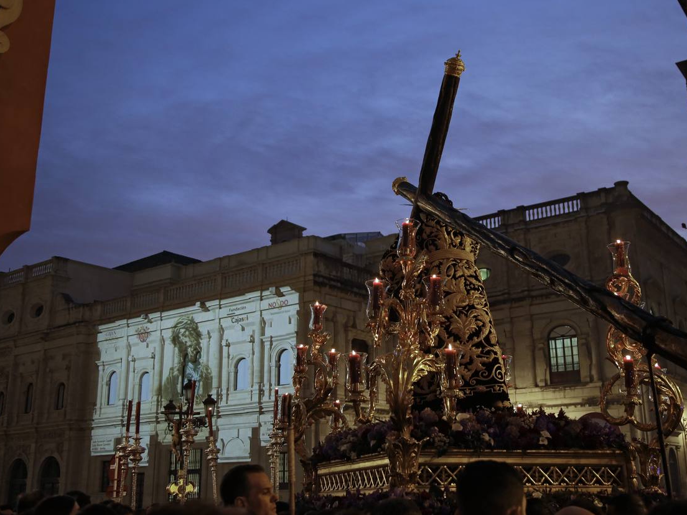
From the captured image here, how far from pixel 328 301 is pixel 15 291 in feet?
68.3

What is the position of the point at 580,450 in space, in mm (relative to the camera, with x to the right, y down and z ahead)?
(2046, 1670, 6257)

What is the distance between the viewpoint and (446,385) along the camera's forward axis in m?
6.25

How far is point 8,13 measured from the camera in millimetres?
5532

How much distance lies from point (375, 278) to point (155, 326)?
28291 mm

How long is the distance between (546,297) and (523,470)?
23.4 meters

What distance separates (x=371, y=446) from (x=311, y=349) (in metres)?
2.09

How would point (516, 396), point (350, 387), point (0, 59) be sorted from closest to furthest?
point (0, 59) → point (350, 387) → point (516, 396)

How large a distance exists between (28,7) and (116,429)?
102 feet

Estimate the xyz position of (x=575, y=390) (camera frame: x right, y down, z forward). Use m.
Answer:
(8.61, 4.96, 26.88)

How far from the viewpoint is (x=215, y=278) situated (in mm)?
32131

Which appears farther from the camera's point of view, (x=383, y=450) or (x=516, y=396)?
(x=516, y=396)

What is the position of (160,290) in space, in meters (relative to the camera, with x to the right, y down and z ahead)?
(-8.40, 1.52, 33.96)

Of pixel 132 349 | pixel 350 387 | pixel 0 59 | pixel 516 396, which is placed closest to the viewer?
pixel 0 59

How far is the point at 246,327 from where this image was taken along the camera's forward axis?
100 feet

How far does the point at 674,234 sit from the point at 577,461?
2788 centimetres

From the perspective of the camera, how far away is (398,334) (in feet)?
21.6

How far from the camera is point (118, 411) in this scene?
113ft

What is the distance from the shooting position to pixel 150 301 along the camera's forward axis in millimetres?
34269

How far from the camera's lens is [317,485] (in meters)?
7.64

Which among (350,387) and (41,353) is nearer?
(350,387)

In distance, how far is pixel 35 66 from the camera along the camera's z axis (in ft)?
19.3

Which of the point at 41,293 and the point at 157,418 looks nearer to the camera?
the point at 157,418
